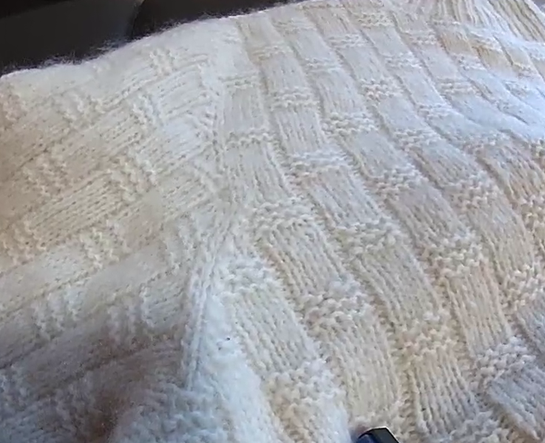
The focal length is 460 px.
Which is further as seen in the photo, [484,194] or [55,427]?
[484,194]

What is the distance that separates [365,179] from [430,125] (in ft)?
0.133

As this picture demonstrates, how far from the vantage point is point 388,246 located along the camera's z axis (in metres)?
0.132

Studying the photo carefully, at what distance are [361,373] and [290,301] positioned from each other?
0.027 metres

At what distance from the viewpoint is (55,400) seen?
0.342 feet

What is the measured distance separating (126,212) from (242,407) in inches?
2.72

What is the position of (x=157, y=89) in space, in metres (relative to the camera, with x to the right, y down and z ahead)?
(-0.039, -0.050, 0.161)

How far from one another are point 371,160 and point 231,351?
0.273 feet

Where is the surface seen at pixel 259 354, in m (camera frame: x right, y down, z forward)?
(-0.003, 0.032, 0.108)

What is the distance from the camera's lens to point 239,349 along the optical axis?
0.107 metres

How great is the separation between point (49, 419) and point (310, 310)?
0.076m

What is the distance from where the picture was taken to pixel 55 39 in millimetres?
232

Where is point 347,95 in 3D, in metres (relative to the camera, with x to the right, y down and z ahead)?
(0.031, -0.050, 0.174)

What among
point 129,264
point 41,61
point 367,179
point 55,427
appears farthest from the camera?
point 41,61

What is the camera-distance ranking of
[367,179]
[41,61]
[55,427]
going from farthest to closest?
[41,61] > [367,179] > [55,427]

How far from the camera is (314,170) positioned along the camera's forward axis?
151 mm

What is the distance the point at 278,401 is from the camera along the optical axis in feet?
0.333

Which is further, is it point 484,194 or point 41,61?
point 41,61

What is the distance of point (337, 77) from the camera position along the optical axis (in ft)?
0.593

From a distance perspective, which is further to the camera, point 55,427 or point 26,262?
point 26,262

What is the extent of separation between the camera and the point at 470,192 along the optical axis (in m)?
0.140

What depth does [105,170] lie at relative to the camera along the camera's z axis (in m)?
0.140
